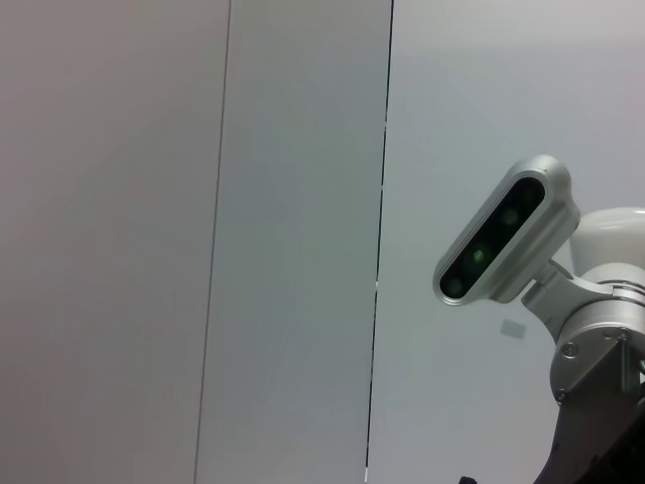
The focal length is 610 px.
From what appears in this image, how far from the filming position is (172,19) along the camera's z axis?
54.5 cm

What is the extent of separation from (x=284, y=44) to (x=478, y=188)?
1.114 feet

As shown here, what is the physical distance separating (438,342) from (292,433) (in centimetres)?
25.8

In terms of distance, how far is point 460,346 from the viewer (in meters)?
0.853

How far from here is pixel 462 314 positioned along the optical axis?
85.4 cm

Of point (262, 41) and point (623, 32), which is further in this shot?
point (623, 32)

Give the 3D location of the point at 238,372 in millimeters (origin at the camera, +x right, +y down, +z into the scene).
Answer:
(-80, 132, 634)

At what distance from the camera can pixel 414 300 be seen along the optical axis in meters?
0.880

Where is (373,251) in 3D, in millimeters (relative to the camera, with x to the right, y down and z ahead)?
(84, 10, 891)

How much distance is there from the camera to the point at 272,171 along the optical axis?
26.64 inches

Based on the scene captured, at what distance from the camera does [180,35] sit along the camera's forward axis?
0.553 m

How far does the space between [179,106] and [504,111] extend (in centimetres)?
48.6

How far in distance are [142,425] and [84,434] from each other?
6.0 centimetres

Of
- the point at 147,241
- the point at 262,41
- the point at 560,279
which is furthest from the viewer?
the point at 262,41

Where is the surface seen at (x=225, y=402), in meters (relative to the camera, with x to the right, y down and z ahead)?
(-0.091, 0.158, 0.617)

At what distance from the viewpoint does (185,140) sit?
1.835 feet

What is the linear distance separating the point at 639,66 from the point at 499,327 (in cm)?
38.1

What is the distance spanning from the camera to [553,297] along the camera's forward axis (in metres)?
0.338

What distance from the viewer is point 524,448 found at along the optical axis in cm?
81.4

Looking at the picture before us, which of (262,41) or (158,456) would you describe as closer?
(158,456)

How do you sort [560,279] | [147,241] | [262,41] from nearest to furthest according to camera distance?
1. [560,279]
2. [147,241]
3. [262,41]

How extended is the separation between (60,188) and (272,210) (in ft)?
0.875

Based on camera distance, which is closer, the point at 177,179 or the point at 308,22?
the point at 177,179
